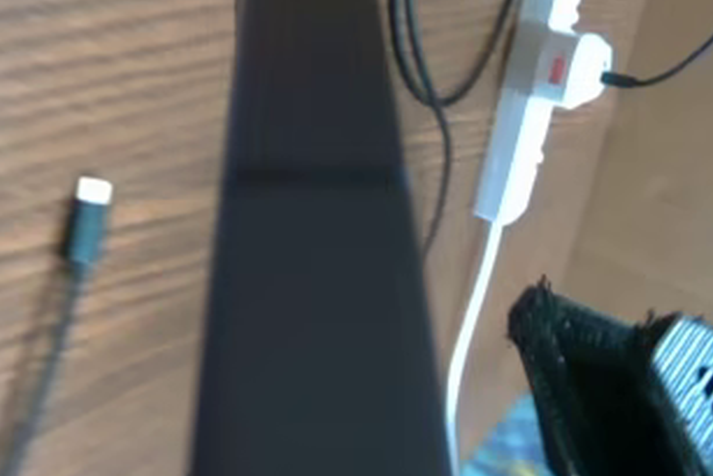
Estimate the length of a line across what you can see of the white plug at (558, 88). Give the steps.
Actual size ≈ 6.3 cm
Opposite edges: (504, 76), (594, 97)
Size in pixels = √((594 - 504)² + (97 - 76)²) = 92 px
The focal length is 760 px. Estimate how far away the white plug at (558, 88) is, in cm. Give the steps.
Depth = focal length × actual size / size in pixels = 760 × 6.3 / 92 = 52.0 cm
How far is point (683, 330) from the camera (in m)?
0.200
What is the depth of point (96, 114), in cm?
24.1
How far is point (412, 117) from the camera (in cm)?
43.7
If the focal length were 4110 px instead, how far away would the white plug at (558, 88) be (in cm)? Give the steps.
Depth = focal length × actual size / size in pixels = 4110 × 6.3 / 92 = 281.4 cm
